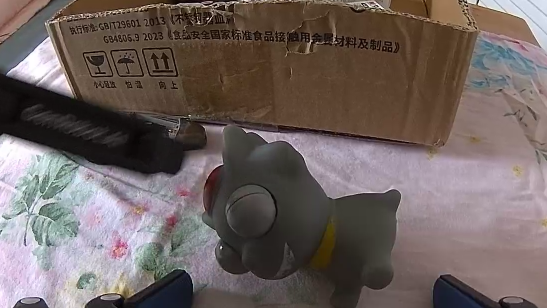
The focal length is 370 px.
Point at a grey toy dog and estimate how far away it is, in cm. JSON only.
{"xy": [275, 223], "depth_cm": 11.4}
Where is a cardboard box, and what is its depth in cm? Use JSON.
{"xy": [275, 63], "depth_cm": 17.7}
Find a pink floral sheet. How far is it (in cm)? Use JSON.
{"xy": [519, 207], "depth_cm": 17.9}
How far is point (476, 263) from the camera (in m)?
0.16
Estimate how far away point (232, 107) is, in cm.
20.4
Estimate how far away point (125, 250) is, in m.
0.16
